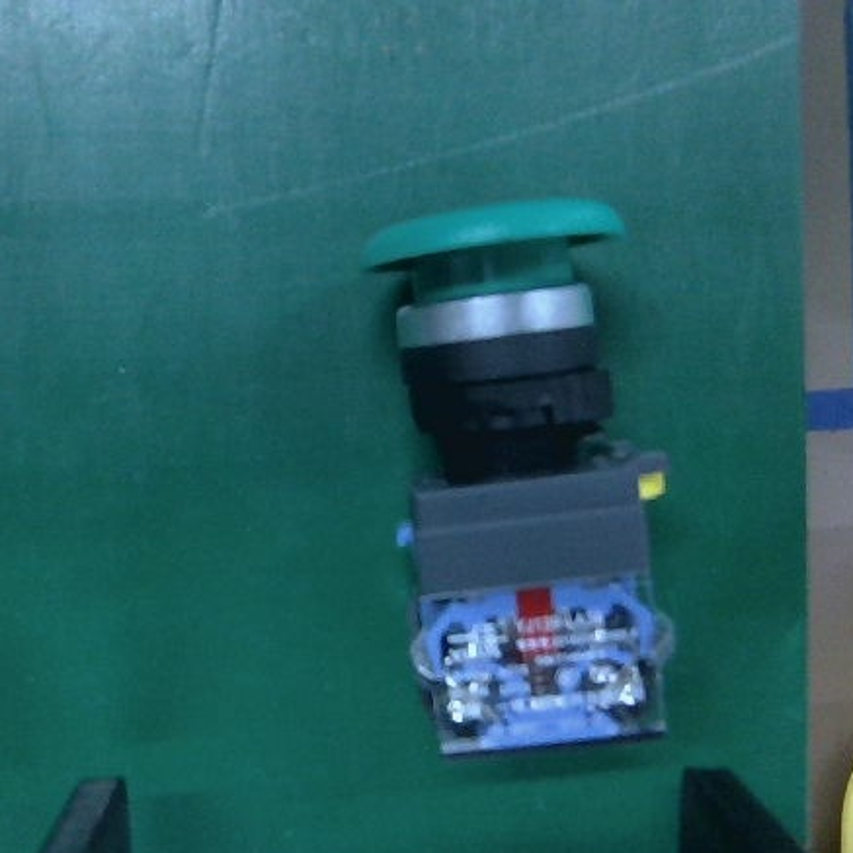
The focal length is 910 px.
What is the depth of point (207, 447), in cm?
15.2
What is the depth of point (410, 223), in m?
0.13
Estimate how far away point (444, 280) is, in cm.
13.0
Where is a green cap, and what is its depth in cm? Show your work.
Location: (490, 248)
Edge pixels: (366, 266), (621, 232)
Size in the image = √((621 - 366)² + (266 - 232)²) = 257 px
Physical size ≈ 3.8 cm
Depth = focal length × physical size / size in the image = 910 × 3.8 / 257 = 13.5 cm
